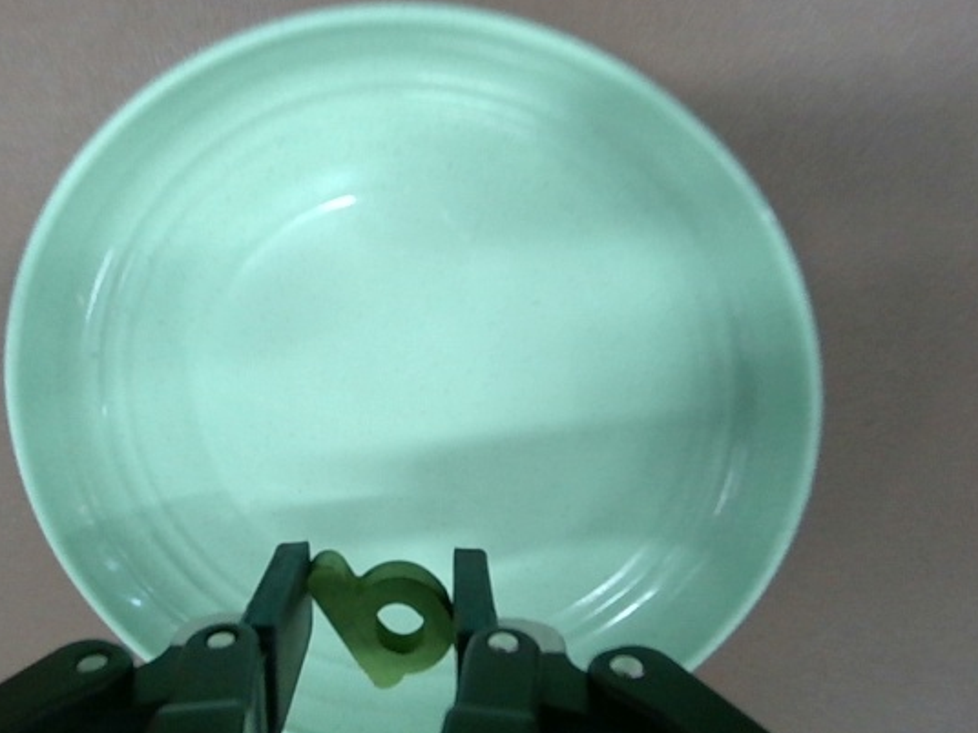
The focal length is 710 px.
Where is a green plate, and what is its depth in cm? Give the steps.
Position in the image: (199, 227)
Edge pixels: (8, 326), (817, 342)
Span in pixels = √((817 − 8)² + (342 − 326)²) = 809 px
Physical span ≈ 21.3 cm
Depth = focal length × physical span / span in pixels = 710 × 21.3 / 809 = 18.7 cm
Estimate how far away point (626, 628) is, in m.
0.20
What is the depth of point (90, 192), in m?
0.18
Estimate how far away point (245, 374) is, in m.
0.20
